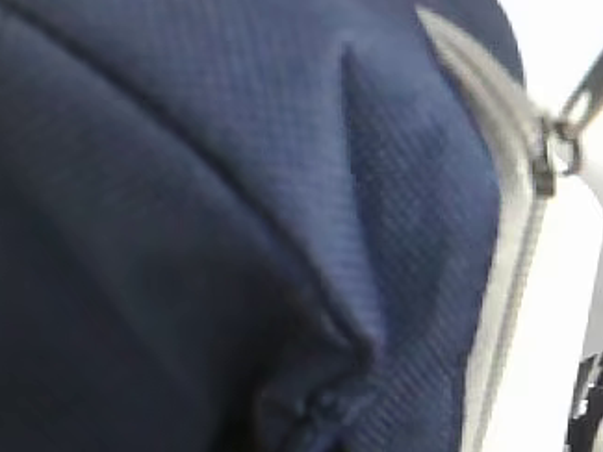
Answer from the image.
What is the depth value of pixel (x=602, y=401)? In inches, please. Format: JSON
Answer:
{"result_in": 46.9}
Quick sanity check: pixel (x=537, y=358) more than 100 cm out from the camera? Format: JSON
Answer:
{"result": false}
